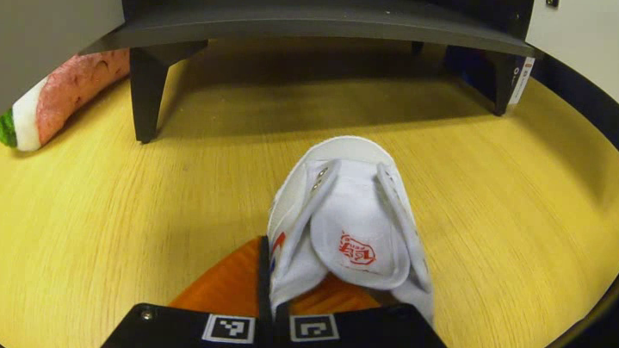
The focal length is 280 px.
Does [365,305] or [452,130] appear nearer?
[365,305]

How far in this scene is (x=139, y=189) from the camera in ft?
0.646

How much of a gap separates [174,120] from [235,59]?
18.2 centimetres

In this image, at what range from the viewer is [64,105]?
0.203 metres

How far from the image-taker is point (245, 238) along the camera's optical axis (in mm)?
183

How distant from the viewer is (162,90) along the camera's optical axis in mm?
217

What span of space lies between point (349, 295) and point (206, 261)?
0.338 ft

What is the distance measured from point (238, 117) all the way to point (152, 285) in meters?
0.206

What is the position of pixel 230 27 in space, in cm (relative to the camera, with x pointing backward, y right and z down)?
(-15.5, -5.2, -11.2)

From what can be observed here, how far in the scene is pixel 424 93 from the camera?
356mm

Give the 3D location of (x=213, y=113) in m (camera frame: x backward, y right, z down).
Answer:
(-0.279, -0.105, -0.073)

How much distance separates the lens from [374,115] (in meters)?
0.304

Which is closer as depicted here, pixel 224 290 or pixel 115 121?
pixel 224 290

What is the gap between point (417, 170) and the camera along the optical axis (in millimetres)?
245

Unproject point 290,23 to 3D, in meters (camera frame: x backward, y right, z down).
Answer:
(-0.162, -0.010, -0.116)

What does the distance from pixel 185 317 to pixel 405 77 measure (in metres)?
0.425

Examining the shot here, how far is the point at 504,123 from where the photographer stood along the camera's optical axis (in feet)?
1.055

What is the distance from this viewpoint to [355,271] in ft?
0.383

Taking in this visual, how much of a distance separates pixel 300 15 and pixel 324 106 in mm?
145

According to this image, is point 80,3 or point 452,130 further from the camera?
point 452,130

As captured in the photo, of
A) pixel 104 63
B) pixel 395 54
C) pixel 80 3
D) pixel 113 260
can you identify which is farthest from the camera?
pixel 395 54

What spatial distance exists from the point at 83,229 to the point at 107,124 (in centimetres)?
15.5

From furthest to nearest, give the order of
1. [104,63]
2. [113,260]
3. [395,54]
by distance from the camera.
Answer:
[395,54]
[104,63]
[113,260]
